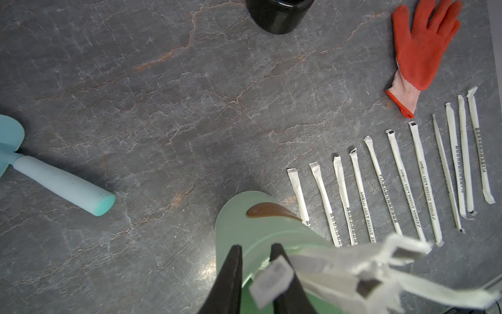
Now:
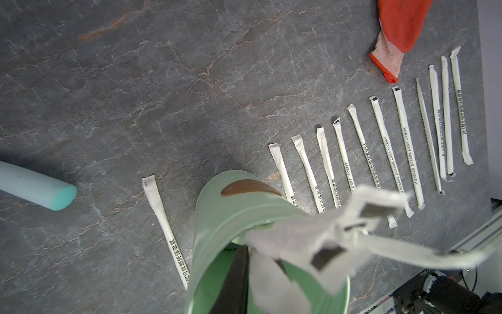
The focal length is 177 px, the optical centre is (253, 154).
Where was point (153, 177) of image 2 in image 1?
[180, 191]
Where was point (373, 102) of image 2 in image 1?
[390, 135]
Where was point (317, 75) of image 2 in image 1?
[336, 107]
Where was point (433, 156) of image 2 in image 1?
[451, 192]
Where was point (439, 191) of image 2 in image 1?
[459, 229]
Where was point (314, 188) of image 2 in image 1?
[330, 214]
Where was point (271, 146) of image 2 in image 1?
[289, 170]
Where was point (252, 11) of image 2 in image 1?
[279, 49]
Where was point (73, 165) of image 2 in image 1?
[114, 175]
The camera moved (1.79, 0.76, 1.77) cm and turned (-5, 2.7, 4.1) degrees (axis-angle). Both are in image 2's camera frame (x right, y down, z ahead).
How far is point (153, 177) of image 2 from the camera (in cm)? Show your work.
Match in image 1: (180, 191)
Lens distortion: small
Corrected for the turn = (180, 191) rotated by (5, -2.7, -4.1) degrees = (174, 181)
Parallax in x = 174 - 153 = 21 px
Pixels from centre = 174 - 253 = -79 px
Depth = (focal length * move right - pixels from centre * move ahead) / parallax = (177 * 1.79 - (-79) * 1.77) / 21 = (316.83 - (-139.83)) / 21 = 456.66 / 21 = 21.7 cm
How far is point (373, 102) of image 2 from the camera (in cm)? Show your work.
Match in image 1: (390, 135)
Lens distortion: small
Corrected for the turn = (390, 135) rotated by (5, -2.7, -4.1) degrees = (377, 111)
Parallax in y = 111 - 102 = 9 px, too small to triangulate
Depth ≈ 30.4 cm
